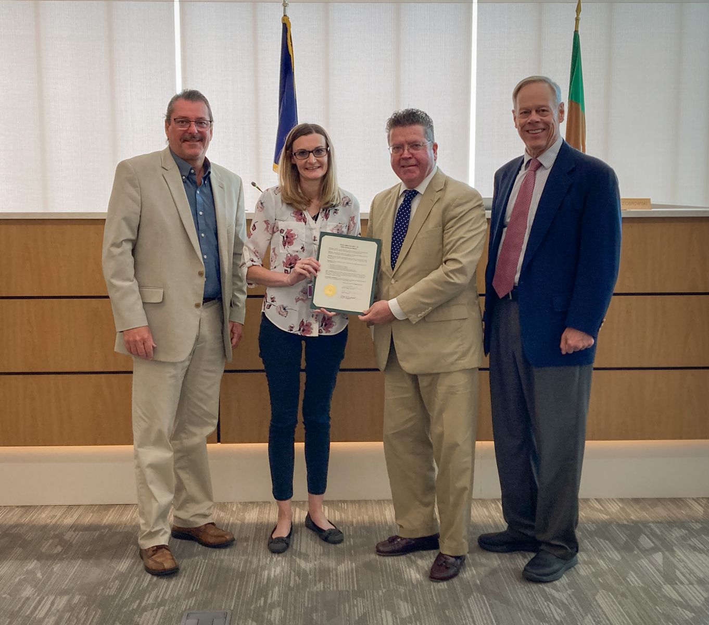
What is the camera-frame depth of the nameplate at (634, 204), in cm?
307.8
